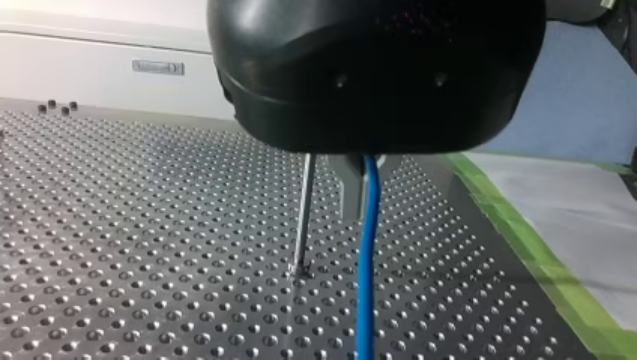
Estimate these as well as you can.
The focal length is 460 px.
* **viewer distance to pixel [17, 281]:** 30 cm
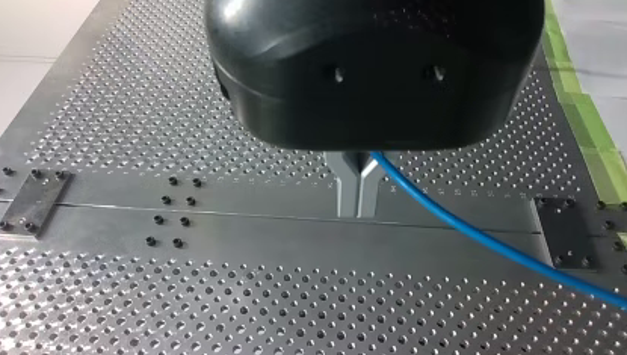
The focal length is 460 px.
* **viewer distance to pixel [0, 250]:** 51 cm
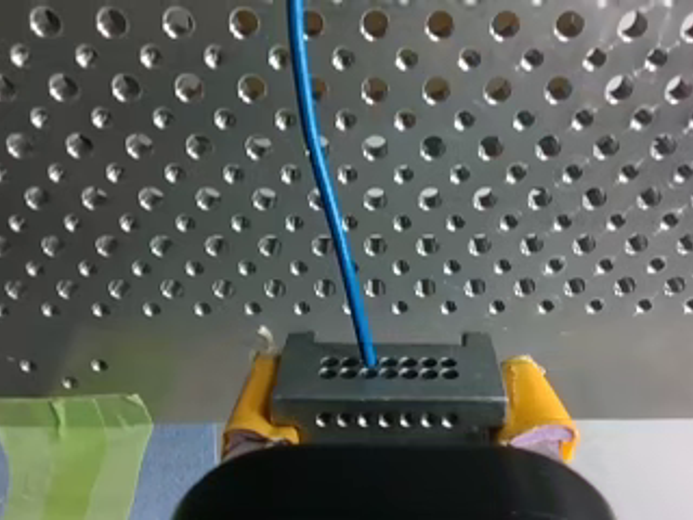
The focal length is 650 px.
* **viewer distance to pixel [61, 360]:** 29 cm
